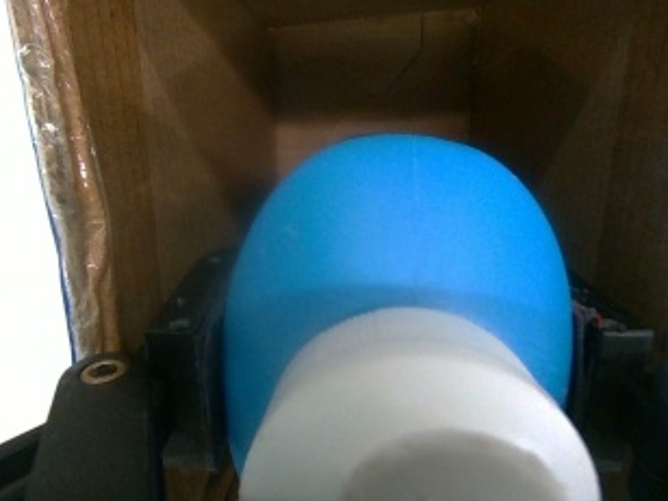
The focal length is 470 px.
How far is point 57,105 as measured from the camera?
0.07 metres

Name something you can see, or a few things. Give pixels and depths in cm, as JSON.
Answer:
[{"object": "white cap", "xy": [421, 415], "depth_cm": 4.9}, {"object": "blue bottle", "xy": [400, 259], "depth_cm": 7.0}]

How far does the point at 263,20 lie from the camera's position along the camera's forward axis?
0.19m

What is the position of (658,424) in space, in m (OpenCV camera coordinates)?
(0.044, 0.024, 0.064)

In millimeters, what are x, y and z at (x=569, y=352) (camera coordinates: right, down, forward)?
(38, 17, 77)

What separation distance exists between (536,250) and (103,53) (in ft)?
0.25

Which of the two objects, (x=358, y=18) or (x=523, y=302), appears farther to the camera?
(x=358, y=18)

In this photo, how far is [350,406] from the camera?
2.00 inches

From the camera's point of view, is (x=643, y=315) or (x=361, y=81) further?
(x=361, y=81)

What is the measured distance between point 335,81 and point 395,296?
171 millimetres

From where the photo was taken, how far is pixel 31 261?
260mm

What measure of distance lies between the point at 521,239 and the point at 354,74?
16.2 centimetres

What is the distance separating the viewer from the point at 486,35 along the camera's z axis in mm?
191

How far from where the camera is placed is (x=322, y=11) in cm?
19.5

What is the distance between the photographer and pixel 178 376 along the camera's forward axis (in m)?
0.07

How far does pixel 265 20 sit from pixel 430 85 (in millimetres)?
78

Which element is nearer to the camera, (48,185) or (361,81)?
(48,185)

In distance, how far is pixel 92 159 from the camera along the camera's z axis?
7.1 centimetres
